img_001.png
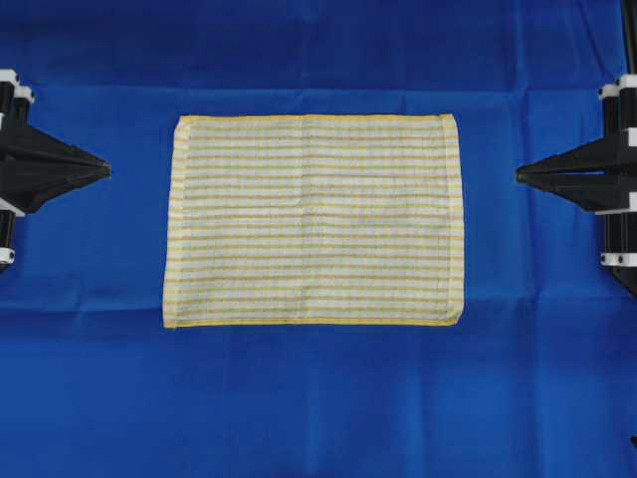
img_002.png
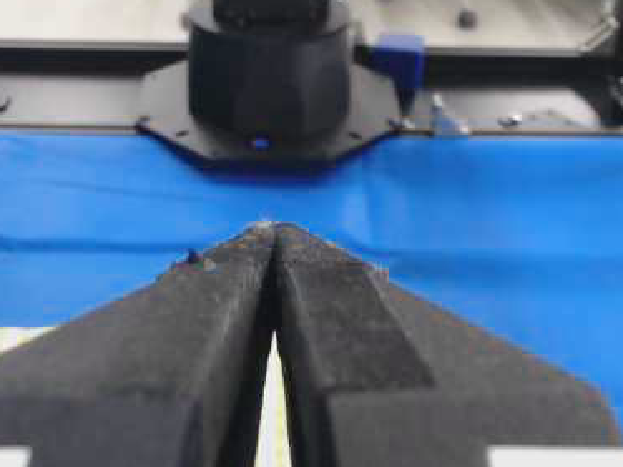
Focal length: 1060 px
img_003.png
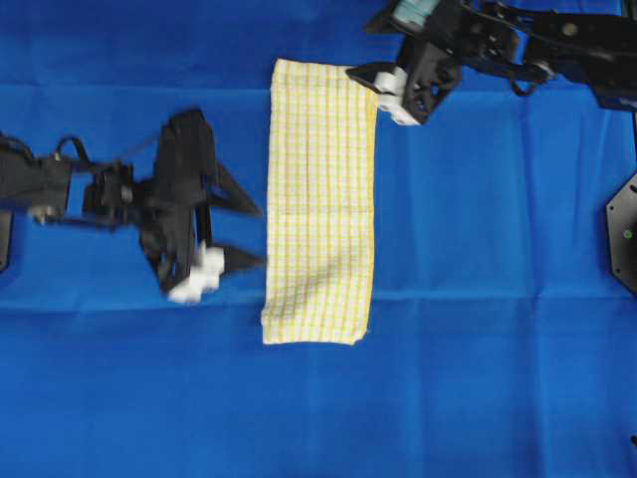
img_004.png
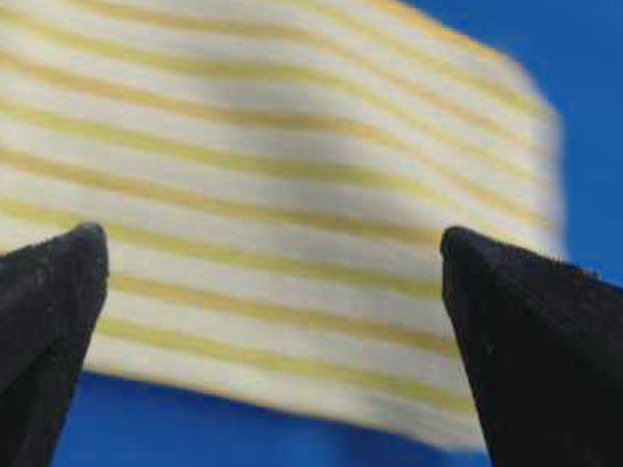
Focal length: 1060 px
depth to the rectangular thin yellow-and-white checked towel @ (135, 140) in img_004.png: 29.1 centimeters.
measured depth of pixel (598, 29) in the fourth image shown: 35.0 centimeters.
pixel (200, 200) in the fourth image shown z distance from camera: 29.0 centimeters.
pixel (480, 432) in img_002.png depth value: 7.6 centimeters.
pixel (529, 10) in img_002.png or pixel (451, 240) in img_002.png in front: Pixel (451, 240) in img_002.png.
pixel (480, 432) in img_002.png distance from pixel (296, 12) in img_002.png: 69.0 centimeters.
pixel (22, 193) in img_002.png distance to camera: 73.3 centimeters.
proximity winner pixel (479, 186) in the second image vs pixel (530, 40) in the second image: Pixel (479, 186) in the second image.
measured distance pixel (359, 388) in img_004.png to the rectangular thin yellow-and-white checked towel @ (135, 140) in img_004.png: 9.2 centimeters.
